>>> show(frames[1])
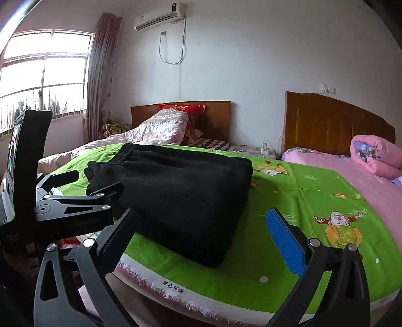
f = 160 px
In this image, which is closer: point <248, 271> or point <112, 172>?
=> point <248, 271>
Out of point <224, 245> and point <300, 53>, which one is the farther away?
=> point <300, 53>
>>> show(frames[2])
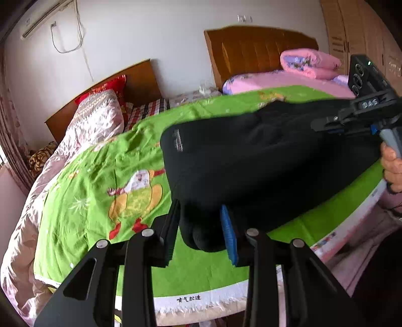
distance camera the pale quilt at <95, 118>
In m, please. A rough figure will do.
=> 0.96
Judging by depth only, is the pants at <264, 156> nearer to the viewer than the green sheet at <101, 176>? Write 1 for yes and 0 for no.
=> 1
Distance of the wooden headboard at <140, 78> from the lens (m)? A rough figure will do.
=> 1.29
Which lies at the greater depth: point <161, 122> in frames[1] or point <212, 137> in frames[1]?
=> point <212, 137> in frames[1]
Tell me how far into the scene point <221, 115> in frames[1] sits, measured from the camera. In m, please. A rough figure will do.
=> 1.66
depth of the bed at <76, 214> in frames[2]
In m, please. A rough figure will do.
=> 0.23
